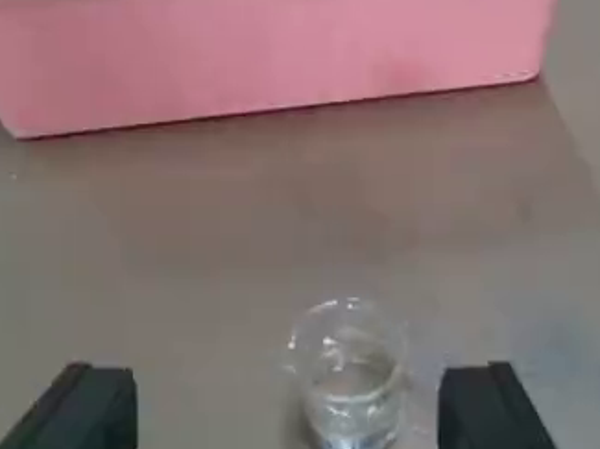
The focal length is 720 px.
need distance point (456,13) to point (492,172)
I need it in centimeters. 8.1 cm
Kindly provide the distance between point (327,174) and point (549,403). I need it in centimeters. 15.1 cm
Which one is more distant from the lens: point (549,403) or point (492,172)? point (492,172)
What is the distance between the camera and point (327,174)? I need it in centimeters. 35.7 cm
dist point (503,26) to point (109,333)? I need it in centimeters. 23.7 cm
